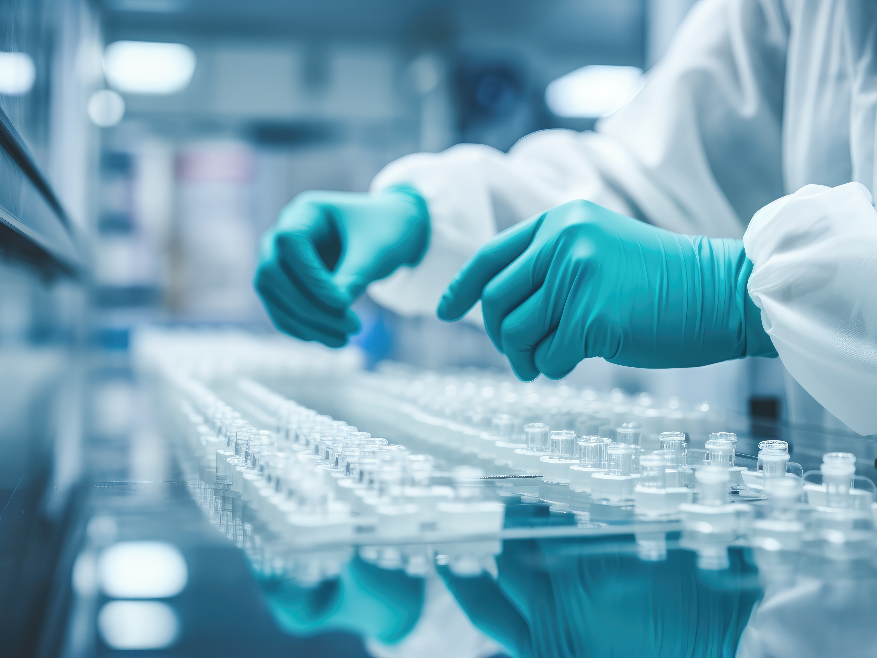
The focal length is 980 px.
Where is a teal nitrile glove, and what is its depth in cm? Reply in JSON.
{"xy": [608, 295], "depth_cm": 55.7}
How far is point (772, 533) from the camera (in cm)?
35.8
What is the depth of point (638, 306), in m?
0.565
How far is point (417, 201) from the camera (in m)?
0.824
